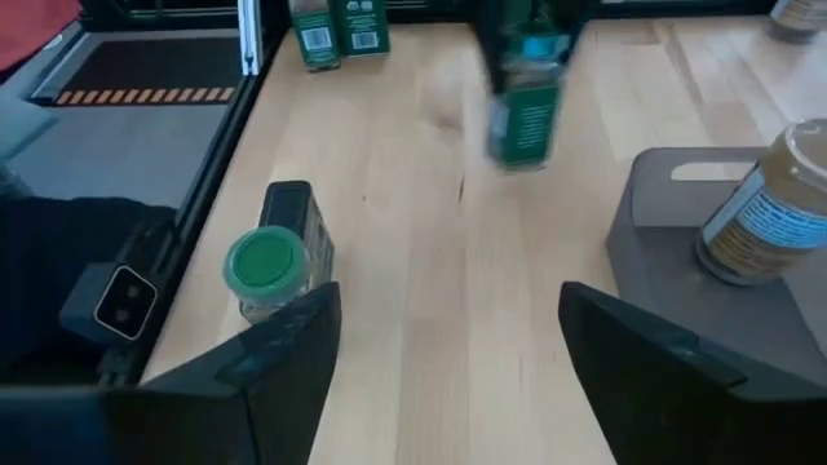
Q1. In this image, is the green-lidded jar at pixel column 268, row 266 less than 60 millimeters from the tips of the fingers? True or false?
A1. False.

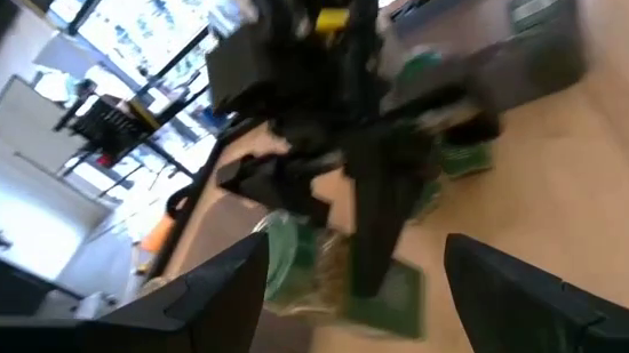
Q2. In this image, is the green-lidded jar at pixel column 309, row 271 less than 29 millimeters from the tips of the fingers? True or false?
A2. False.

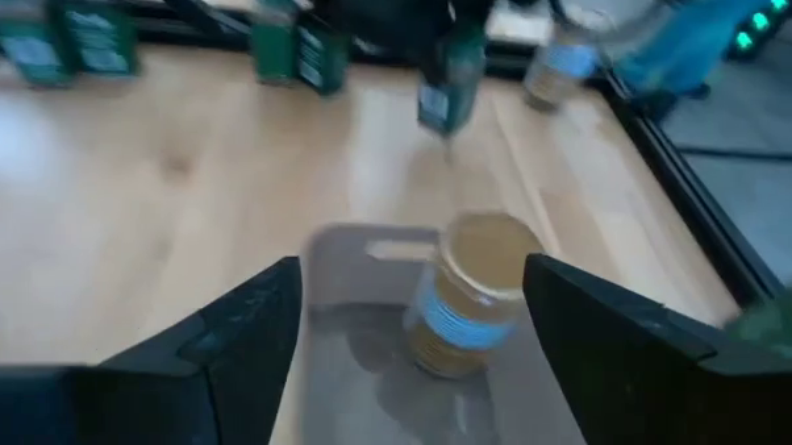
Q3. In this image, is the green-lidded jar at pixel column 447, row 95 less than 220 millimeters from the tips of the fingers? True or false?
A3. False.

